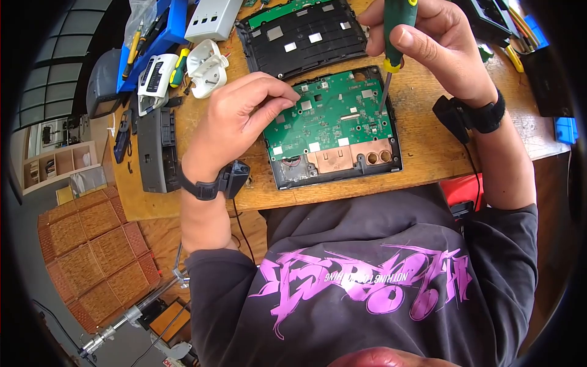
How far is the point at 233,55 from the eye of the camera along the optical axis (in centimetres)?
27.8

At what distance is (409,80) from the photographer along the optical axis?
20.3cm

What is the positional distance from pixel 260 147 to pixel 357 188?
0.169 meters

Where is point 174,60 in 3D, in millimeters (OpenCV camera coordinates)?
(-262, -273, 276)

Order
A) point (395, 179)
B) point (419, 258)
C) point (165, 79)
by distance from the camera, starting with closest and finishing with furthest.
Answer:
point (419, 258) < point (395, 179) < point (165, 79)

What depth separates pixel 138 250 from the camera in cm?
179.0

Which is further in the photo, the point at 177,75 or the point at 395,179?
the point at 177,75

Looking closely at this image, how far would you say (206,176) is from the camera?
233mm

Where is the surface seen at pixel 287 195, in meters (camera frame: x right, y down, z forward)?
(-0.013, 0.015, 0.313)

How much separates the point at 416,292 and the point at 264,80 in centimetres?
30.9

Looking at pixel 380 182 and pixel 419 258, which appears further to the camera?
pixel 380 182

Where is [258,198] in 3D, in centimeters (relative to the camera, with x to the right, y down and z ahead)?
(-6.6, 2.2, 33.2)

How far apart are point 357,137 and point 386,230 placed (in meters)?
0.139

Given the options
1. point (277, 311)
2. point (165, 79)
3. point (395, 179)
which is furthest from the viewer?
point (165, 79)

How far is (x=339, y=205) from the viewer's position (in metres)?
0.290

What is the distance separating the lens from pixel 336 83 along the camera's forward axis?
0.223m

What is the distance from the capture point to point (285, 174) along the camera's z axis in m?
0.300

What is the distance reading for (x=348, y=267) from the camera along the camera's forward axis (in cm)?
23.4

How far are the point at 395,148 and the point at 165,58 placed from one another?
0.488 m

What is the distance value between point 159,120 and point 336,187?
38.0cm

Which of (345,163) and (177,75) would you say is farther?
(177,75)

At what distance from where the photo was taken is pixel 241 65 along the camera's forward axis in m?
0.280

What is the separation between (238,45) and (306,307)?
0.446m
